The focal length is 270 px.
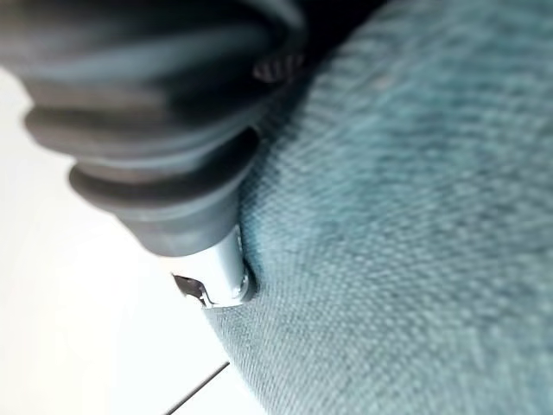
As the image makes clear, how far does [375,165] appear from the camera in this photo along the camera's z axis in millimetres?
59

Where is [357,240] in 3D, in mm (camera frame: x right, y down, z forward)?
(23, 5, 68)

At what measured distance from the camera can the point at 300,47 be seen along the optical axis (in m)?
0.063

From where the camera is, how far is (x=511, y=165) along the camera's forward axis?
0.150 feet

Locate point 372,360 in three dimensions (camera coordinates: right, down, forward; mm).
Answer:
(28, 36, 70)

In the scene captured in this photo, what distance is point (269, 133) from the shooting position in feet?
0.230

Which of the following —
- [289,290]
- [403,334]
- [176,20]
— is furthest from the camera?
[289,290]

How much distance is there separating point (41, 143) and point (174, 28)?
0.034 m

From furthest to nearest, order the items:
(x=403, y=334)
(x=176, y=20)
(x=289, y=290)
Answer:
(x=289, y=290), (x=403, y=334), (x=176, y=20)

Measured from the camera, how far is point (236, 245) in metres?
0.086

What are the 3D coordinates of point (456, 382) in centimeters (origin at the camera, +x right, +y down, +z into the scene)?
(3.9, 3.3, 5.6)

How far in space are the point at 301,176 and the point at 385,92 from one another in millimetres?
25

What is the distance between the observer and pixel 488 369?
51 mm

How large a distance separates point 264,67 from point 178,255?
0.053 meters

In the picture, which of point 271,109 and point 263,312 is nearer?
point 271,109

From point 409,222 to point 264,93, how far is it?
1.70 inches

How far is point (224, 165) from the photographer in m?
0.064

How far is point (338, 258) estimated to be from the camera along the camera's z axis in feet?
0.237

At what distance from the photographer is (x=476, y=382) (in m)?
0.053

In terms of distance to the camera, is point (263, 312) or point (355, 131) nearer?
point (355, 131)

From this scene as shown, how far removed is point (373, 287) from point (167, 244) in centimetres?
5.3

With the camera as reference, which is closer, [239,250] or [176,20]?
[176,20]

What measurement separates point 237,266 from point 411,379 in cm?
5.5
